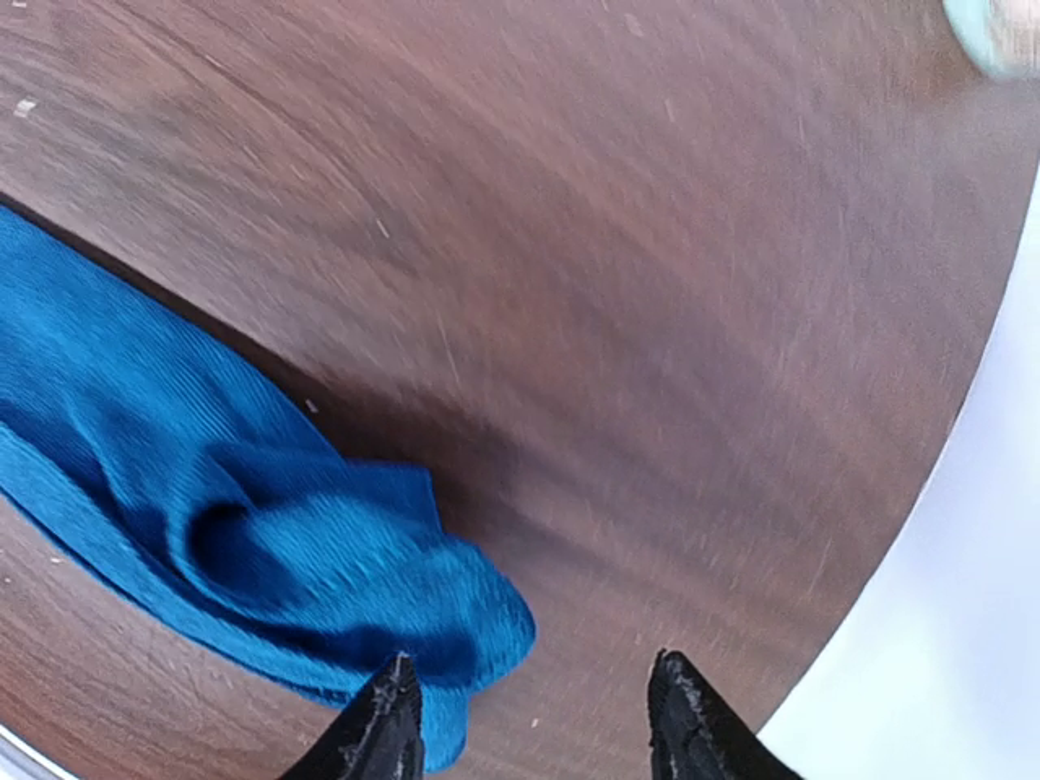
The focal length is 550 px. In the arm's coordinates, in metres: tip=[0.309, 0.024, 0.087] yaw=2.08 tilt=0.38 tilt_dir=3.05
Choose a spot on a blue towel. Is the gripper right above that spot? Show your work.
Blue towel: pixel (164, 463)
Spot straight below the gripper: (494, 574)
Gap right in the picture ≈ -0.090 m
Gap up in the picture ≈ 0.031 m
Picture right, in the arm's axes = (cos(yaw), sin(yaw)) = (cos(2.08), sin(2.08)) = (-0.487, 0.873)
Picture up, in the arm's axes = (-sin(yaw), cos(yaw)) = (-0.873, -0.487)
Move = gap right * picture right + gap up * picture up = -0.090 * (-0.487, 0.873) + 0.031 * (-0.873, -0.487) = (0.017, -0.094) m
Target = tip + move = (0.309, 0.024) + (0.017, -0.094) = (0.326, -0.070) m
Length of the move = sqrt(0.017^2 + (-0.094)^2) = 0.096 m
Lined up (within 0.02 m)? 0.096 >= 0.02, so no
